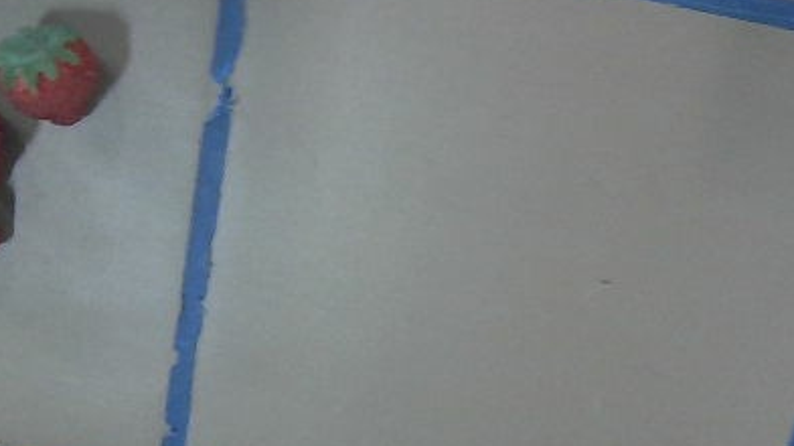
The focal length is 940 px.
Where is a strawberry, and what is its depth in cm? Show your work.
Location: (45, 67)
Edges: (20, 31), (80, 118)
Apparent size = sqrt((80 - 20)^2 + (118 - 31)^2) = 106 px
True size ≈ 3.3 cm
Depth = focal length * true size / apparent size = 940 * 3.3 / 106 = 29.3 cm
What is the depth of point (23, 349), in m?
0.364
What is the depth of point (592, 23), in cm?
32.0
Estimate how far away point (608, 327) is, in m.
0.354
